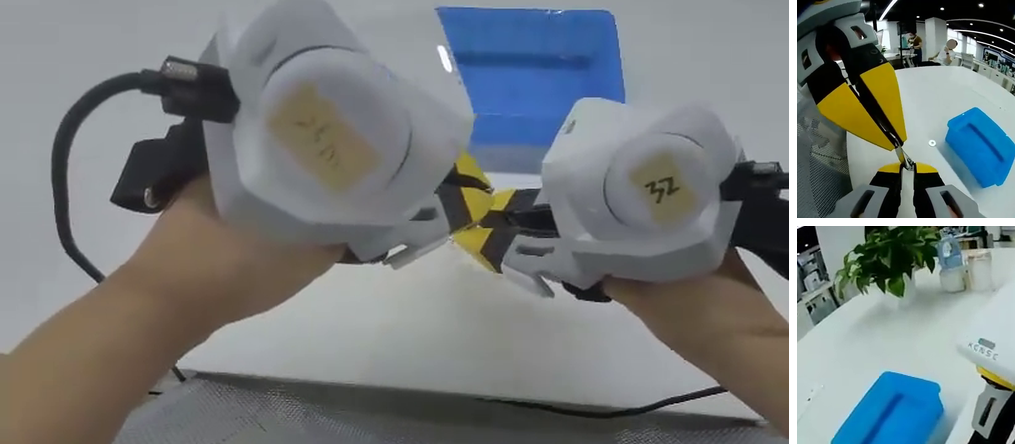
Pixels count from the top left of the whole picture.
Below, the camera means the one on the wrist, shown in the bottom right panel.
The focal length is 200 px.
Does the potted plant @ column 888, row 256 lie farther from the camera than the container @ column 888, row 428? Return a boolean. true
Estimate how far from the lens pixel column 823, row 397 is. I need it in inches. around 18.2 in
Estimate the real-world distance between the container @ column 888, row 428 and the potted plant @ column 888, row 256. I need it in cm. around 45.5 cm
